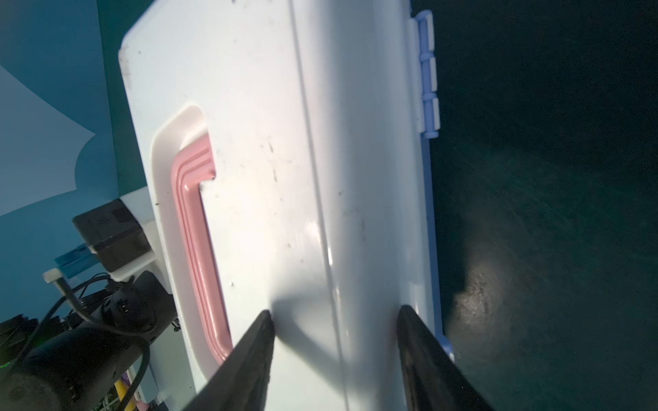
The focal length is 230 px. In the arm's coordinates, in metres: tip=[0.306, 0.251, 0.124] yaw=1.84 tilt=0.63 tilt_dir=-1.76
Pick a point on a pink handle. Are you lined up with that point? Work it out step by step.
Pink handle: at (199, 249)
Going straight down, the gripper lands at: (327, 325)
Offset right in the image ≈ -0.073 m
Offset up in the image ≈ 0.019 m
Image right, in the arm's axes = (cos(yaw), sin(yaw)) = (cos(1.84), sin(1.84)) = (-0.266, 0.964)
Image up, in the arm's axes = (-sin(yaw), cos(yaw)) = (-0.964, -0.266)
Move = offset right × image right + offset up × image up = -0.073 × (-0.266, 0.964) + 0.019 × (-0.964, -0.266) = (0.001, -0.075) m
Goal = tip + move = (0.306, 0.251) + (0.001, -0.075) = (0.307, 0.176) m
Length of the move = √(0.001² + (-0.075)²) = 0.075 m
Lined up (within 0.02 m)? 0.075 ≥ 0.02, so no
